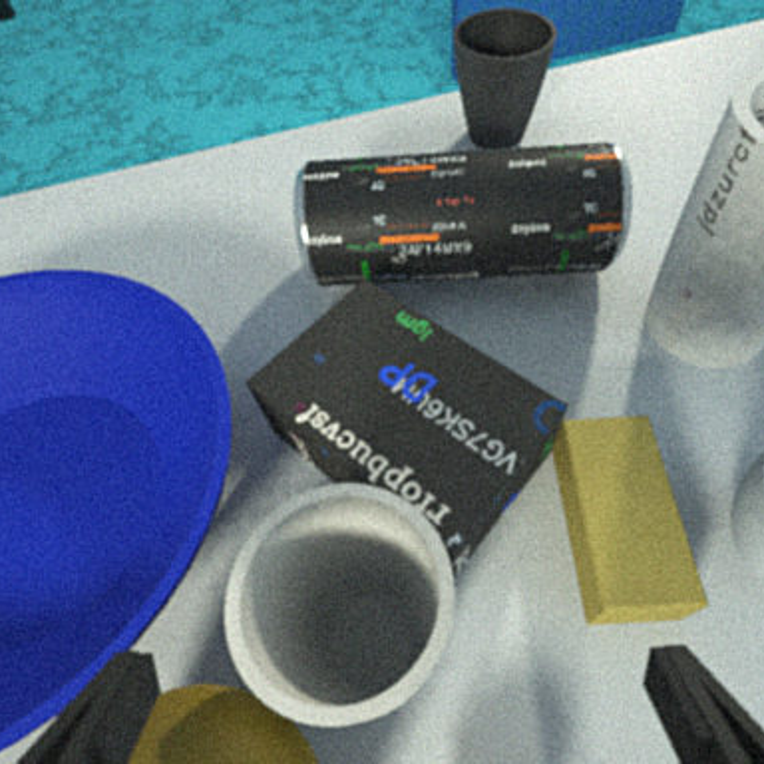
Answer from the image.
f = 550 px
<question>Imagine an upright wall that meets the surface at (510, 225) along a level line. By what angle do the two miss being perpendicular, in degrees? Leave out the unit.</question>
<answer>59</answer>
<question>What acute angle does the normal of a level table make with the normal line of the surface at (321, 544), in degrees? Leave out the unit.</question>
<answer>85</answer>
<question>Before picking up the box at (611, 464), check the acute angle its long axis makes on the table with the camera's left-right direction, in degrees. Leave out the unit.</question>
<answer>89</answer>
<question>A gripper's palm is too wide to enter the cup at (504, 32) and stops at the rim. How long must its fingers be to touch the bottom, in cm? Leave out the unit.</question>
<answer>5</answer>
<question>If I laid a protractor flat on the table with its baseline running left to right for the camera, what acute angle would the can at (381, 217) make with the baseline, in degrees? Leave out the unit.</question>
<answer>0</answer>
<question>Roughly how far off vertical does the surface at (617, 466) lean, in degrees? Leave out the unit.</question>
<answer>90</answer>
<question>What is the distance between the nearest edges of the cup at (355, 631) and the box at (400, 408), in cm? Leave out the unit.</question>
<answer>1</answer>
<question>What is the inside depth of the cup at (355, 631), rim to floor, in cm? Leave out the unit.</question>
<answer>7</answer>
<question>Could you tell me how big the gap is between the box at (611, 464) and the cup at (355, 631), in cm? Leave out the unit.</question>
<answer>5</answer>
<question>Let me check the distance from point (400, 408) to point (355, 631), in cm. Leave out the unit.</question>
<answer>7</answer>
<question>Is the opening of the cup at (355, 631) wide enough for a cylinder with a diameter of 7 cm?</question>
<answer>No</answer>
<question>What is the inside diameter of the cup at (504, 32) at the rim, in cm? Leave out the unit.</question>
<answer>5</answer>
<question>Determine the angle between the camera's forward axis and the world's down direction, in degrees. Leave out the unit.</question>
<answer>33</answer>
